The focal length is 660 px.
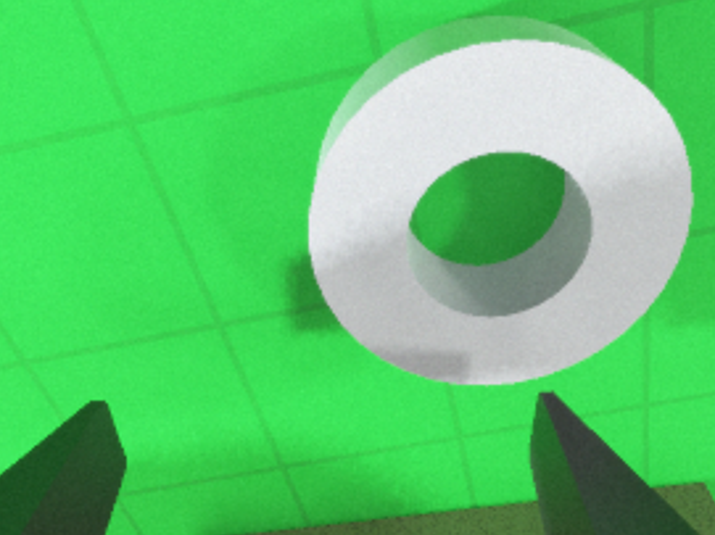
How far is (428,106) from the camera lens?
0.10 meters

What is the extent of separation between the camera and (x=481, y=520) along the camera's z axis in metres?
0.17

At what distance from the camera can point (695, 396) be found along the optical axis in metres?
0.15

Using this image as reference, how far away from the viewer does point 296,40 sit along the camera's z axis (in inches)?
4.54

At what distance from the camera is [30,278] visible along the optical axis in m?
0.14

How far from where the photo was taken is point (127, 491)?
0.569 ft

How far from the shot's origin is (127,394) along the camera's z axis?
0.16 metres

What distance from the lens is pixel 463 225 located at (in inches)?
5.20
